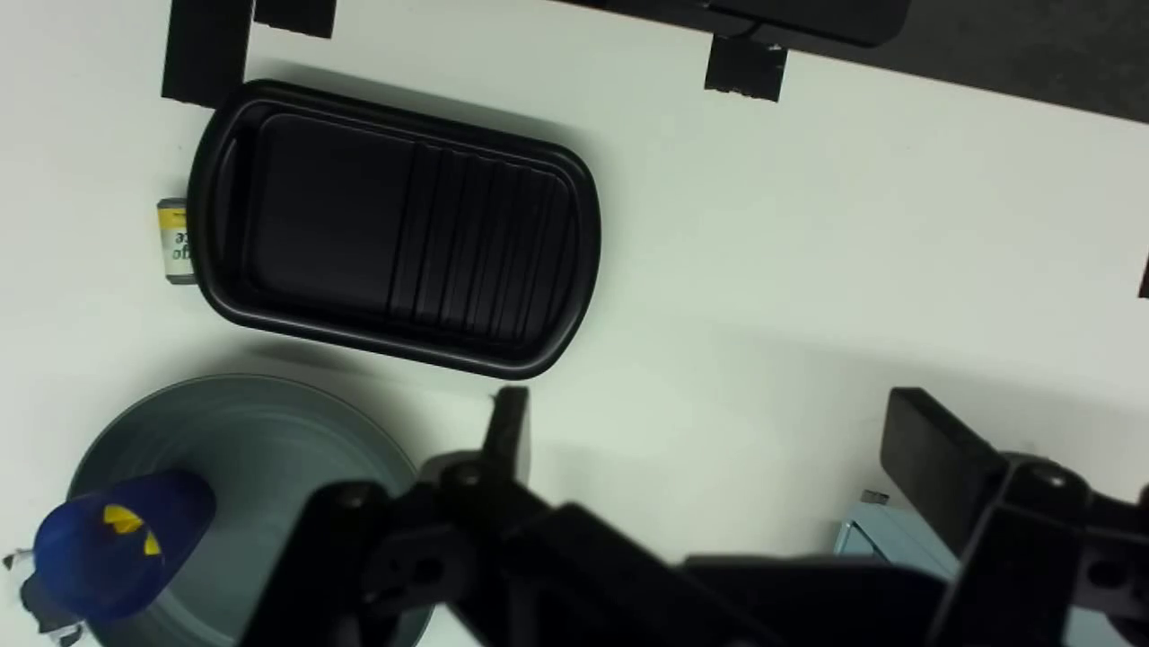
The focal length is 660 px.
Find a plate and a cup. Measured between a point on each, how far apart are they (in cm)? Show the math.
Plate: at (278, 450), depth ≈ 46.0 cm
Cup: at (84, 562), depth ≈ 38.6 cm
Offset in the image plane ≈ 9.5 cm
Depth offset = 46.0 - 38.6 = 7.4 cm
Straight-line distance = √(offset in the image plane² + depth offset²) = √(9.5² + 7.4²) = 12.0 cm
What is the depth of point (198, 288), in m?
0.445
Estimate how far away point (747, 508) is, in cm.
48.1
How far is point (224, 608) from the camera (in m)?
0.478
